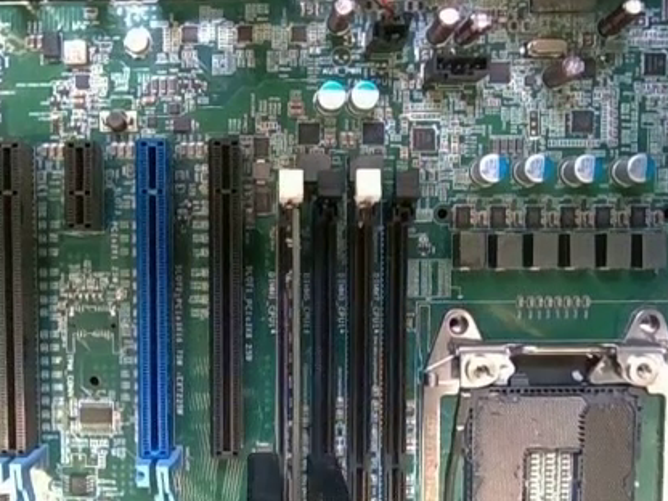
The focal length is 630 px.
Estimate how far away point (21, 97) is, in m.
0.185
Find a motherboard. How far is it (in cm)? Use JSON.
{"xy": [103, 355], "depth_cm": 18.7}
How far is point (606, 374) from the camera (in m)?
0.183
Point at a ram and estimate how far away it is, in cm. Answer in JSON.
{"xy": [293, 371], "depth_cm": 18.1}
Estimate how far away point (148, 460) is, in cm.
17.8
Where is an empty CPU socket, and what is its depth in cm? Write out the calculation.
Pixel: (559, 450)
Edge pixels: (469, 475), (634, 481)
Size in the image = √((634 − 469)² + (481 − 475)²) = 165 px
Actual size ≈ 4.9 cm
Depth = focal length × actual size ÷ size in the image = 630 × 4.9 ÷ 165 = 18.7 cm
